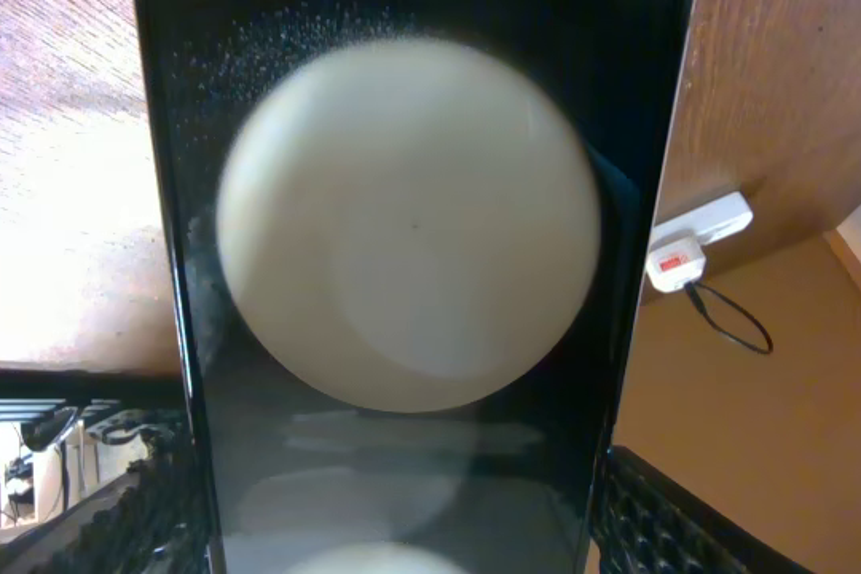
range to the phone (millimeters)	79
left-right and up-down from the tool axis to the phone (millimeters; use signs: + is left and down)	-1, -37
